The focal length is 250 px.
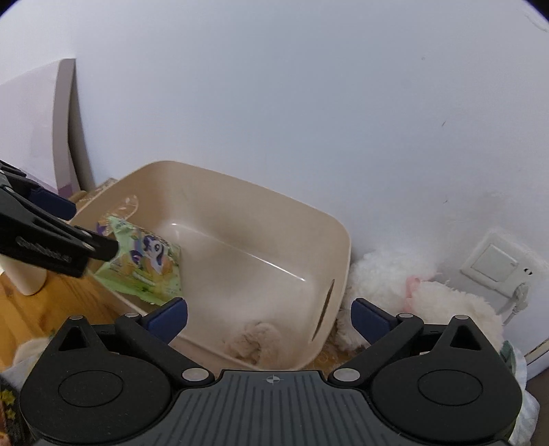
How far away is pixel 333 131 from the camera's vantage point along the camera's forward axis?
0.853 ft

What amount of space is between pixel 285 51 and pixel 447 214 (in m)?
0.267

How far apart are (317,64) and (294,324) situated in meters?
0.286

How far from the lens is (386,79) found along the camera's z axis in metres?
0.201

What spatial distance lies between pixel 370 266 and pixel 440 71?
0.730ft

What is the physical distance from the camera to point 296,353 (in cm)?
25.5

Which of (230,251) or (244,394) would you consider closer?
(244,394)

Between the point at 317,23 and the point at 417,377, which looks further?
the point at 317,23

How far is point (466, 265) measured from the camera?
0.928ft

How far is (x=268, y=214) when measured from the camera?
11.10 inches

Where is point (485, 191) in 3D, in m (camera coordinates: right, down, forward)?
(0.256, -0.056, 0.219)

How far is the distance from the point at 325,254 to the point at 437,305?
0.434ft

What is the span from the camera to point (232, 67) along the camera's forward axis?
0.227 m

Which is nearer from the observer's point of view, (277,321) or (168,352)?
(168,352)

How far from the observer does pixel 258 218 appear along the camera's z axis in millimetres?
289

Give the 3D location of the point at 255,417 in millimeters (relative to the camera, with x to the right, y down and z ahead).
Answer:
(-3, 37, 42)

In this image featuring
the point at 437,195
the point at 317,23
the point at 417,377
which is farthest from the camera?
the point at 437,195

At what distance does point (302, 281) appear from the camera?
31.0 centimetres

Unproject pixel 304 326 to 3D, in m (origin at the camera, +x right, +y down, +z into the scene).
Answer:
(0.038, 0.102, 0.276)

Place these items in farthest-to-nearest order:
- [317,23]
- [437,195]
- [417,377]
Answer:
1. [437,195]
2. [317,23]
3. [417,377]

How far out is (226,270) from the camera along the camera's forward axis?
0.310 meters

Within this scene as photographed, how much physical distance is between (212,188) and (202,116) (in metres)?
0.093

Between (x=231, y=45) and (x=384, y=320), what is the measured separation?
0.279 metres
